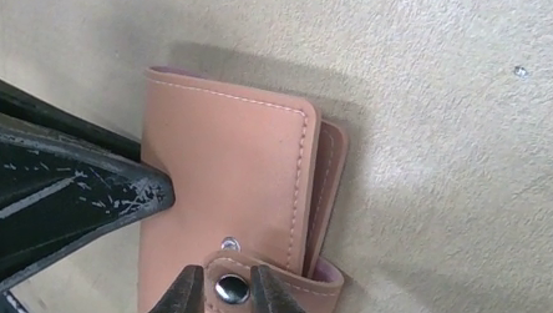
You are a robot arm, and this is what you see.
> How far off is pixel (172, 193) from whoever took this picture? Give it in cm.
Looking through the camera, pixel (172, 193) is about 18.5 cm away.
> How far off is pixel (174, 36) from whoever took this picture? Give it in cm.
Looking through the camera, pixel (174, 36) is about 19.6 cm away.
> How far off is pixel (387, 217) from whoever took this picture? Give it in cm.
Looking through the camera, pixel (387, 217) is about 15.2 cm away.
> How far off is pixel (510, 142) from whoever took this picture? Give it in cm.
Looking through the camera, pixel (510, 142) is about 13.0 cm away.
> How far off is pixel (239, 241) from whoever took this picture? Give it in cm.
Looking through the camera, pixel (239, 241) is about 16.9 cm away.
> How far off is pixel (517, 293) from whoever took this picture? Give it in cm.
Looking through the camera, pixel (517, 293) is about 13.2 cm away.
